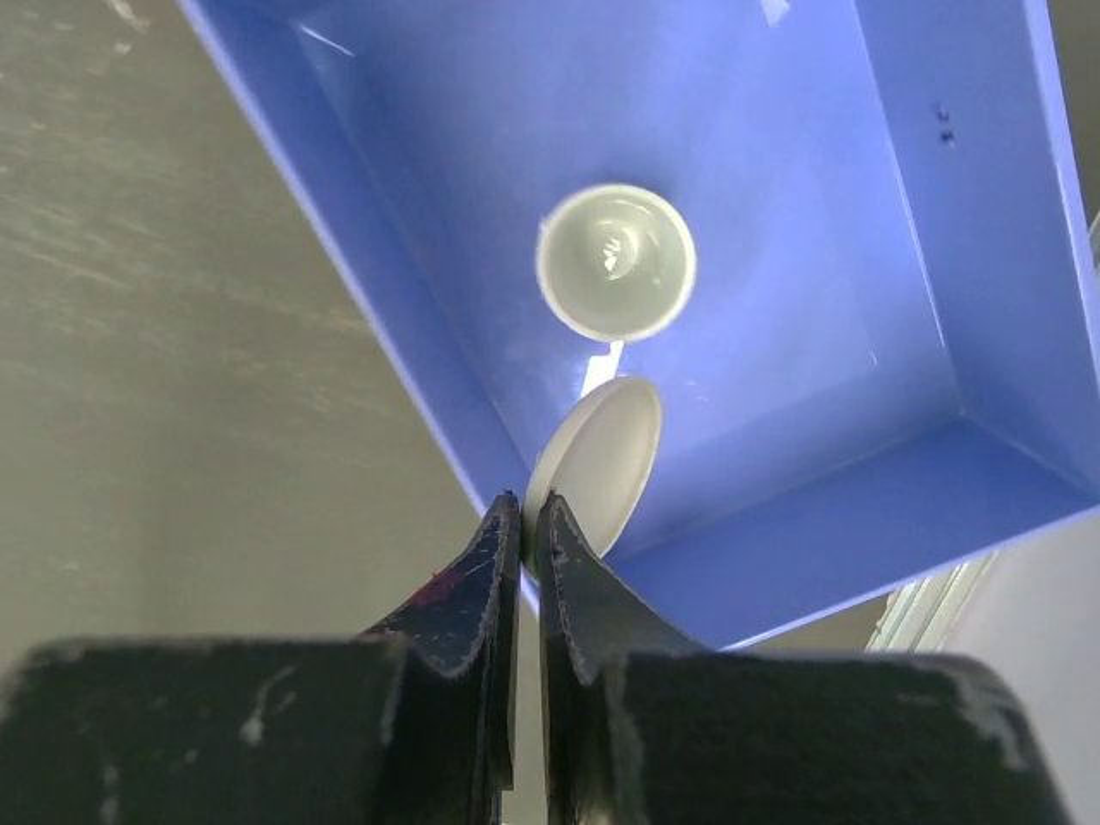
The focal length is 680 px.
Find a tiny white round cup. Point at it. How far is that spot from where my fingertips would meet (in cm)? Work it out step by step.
Where the fingertips would meet: at (532, 509), depth ≈ 14.9 cm
Tiny white round cup: at (616, 248), depth ≈ 22.0 cm
Ahead = object depth − fingertip depth = 22.0 − 14.9 = 7.1 cm
Right of the fingertips ≈ 2.5 cm
Down from the fingertips ≈ -7.6 cm
Straight-line distance = √(ahead² + right² + down²) = √(7.1² + 2.5² + (-7.6)²) = 10.7 cm
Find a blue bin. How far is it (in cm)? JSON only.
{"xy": [872, 370], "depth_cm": 24.6}
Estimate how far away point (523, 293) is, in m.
0.24
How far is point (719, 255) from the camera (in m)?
0.23
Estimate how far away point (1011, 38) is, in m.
0.15
